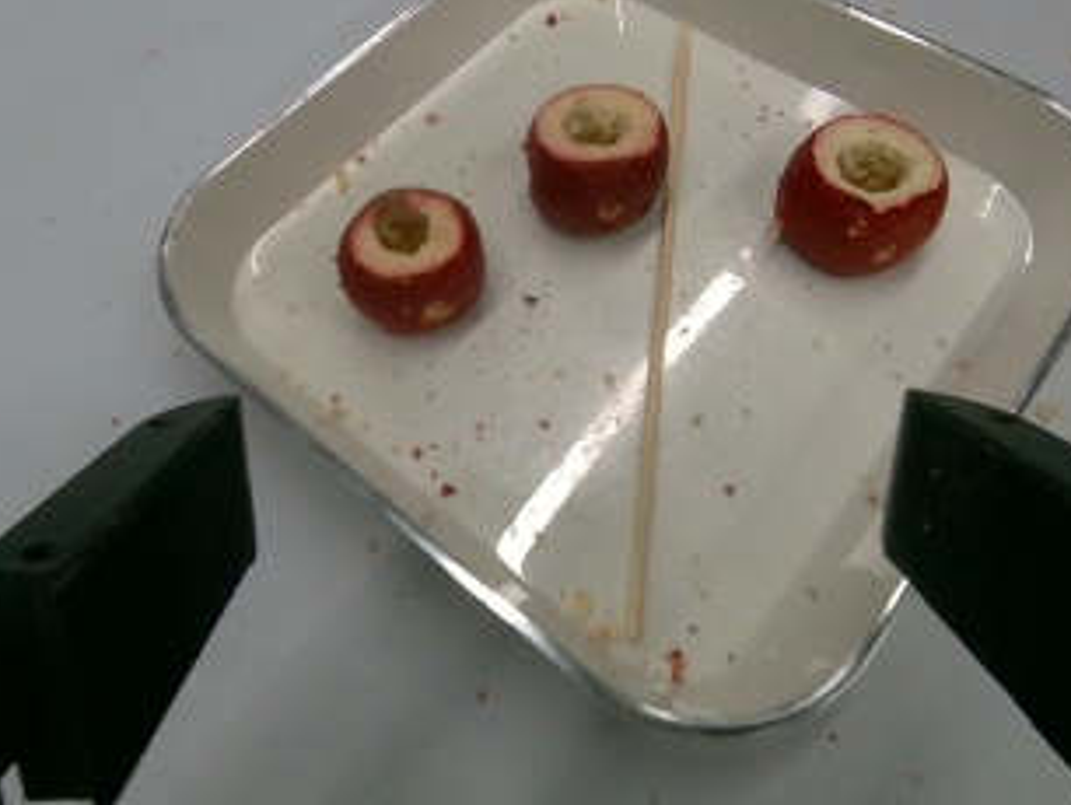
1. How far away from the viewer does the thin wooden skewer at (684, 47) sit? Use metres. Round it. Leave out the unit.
0.19
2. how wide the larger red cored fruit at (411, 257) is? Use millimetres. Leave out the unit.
28
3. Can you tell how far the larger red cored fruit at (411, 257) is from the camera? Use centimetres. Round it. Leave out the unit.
14
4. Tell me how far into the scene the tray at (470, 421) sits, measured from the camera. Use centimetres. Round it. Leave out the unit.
15
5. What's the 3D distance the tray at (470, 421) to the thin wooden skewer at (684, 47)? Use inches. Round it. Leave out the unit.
4
